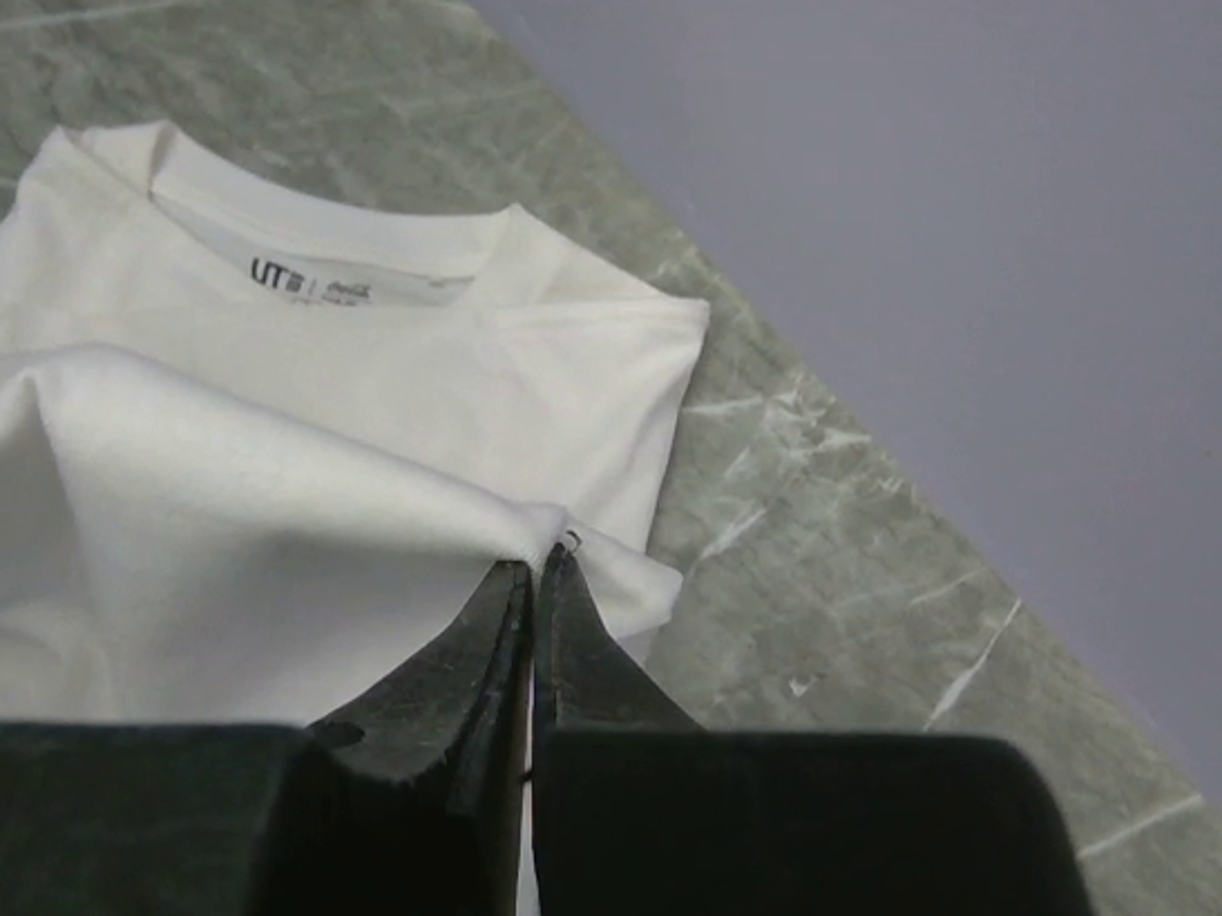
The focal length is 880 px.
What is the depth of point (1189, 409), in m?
0.244
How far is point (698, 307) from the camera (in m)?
0.360
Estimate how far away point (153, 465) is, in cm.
14.0
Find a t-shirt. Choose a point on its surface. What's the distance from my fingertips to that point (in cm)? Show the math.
Where the fingertips would meet: pixel (537, 576), depth ≈ 14.9 cm
T-shirt: pixel (479, 349), depth ≈ 34.7 cm
Forward = object depth - fingertip depth = 34.7 - 14.9 = 19.8 cm
Right of the fingertips ≈ -3.0 cm
Down from the fingertips ≈ -6.5 cm
Distance = √(forward² + right² + down²) = √(19.8² + (-3.0)² + (-6.5)²) = 21.1 cm
